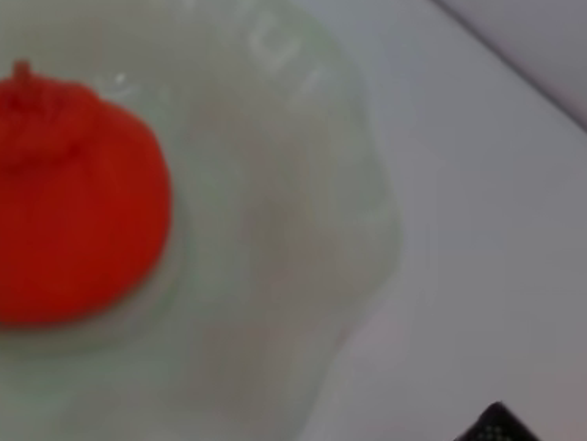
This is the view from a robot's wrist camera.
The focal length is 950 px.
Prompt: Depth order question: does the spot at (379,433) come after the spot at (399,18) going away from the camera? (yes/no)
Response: No

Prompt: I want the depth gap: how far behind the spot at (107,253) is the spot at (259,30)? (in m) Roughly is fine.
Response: 0.07 m

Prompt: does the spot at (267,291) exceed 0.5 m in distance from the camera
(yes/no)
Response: No

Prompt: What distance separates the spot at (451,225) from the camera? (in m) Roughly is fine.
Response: 0.37 m

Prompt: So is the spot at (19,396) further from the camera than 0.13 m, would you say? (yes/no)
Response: Yes

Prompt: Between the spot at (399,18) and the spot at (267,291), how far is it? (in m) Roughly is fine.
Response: 0.15 m

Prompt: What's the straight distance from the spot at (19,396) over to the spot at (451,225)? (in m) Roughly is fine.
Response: 0.17 m

